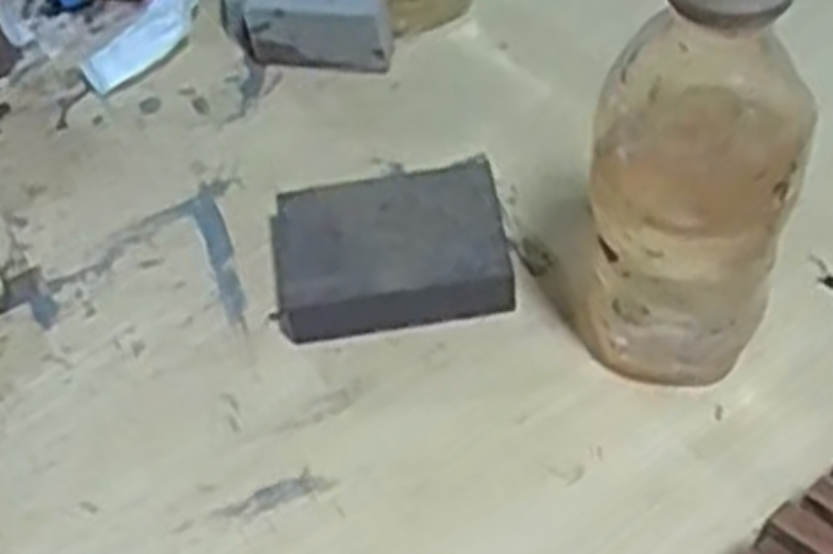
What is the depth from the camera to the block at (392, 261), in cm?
56.4
